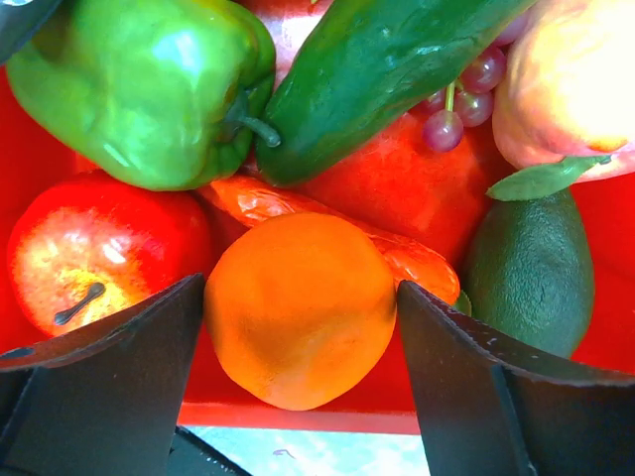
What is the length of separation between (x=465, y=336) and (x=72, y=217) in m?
0.133

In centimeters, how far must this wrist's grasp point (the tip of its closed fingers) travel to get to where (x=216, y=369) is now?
5.5

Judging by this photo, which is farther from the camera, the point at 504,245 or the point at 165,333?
the point at 504,245

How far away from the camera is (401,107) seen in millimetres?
136

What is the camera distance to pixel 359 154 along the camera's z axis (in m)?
0.196

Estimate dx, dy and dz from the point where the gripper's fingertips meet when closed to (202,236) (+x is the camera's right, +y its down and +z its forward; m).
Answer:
(-0.045, -0.019, 0.025)

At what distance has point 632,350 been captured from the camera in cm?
16.9

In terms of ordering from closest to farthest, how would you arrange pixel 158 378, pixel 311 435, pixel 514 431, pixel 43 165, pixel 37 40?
pixel 514 431 → pixel 158 378 → pixel 37 40 → pixel 43 165 → pixel 311 435

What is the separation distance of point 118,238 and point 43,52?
66 millimetres

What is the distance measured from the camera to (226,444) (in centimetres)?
26.7

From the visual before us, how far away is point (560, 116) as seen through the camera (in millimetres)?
132

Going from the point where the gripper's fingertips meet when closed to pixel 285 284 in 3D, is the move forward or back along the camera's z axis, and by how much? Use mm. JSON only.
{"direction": "back", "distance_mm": 25}

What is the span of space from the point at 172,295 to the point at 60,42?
0.289ft

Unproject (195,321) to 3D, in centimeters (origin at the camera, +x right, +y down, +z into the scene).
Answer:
(-4.3, 2.9, 13.8)

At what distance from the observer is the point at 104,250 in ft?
0.455

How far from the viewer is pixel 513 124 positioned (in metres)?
0.155

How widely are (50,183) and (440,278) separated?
18.3cm

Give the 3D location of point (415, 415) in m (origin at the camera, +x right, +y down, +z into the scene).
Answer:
(0.042, 0.074, 0.164)

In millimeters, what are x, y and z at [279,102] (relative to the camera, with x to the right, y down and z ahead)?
(-14, -54, 151)

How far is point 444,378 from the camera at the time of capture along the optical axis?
0.307 ft

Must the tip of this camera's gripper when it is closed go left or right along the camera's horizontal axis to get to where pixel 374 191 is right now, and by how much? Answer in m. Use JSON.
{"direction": "right", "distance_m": 0.036}

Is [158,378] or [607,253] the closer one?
[158,378]

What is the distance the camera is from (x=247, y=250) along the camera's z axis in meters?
0.132

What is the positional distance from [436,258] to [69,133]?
0.163m

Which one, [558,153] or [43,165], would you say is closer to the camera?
[558,153]

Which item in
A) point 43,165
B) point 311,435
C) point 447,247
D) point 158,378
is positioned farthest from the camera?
point 311,435

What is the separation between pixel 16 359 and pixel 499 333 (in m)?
0.102
